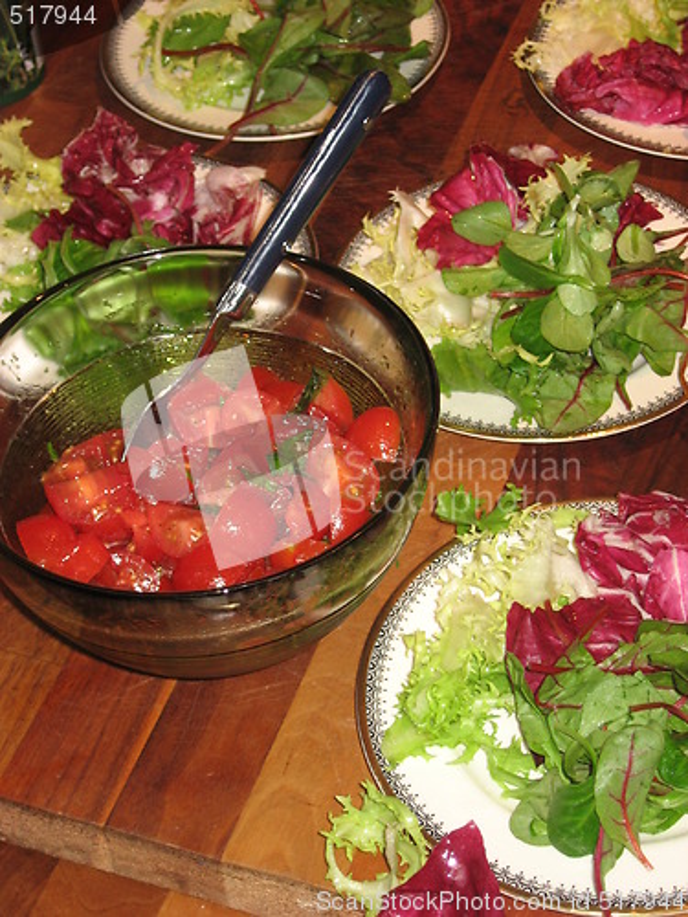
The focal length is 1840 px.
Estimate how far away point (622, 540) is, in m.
0.688
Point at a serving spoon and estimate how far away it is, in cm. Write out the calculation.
Pixel: (279, 232)
Edges: (125, 455), (382, 74)
Apparent size = √((382 − 125)² + (455 − 74)²) = 460 px
Actual size ≈ 18.0 cm
Distance from the camera = focal length × actual size ÷ apparent size = 1840 × 18.0 ÷ 460 = 72.0 cm
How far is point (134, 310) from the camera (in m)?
0.767
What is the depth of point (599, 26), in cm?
99.2
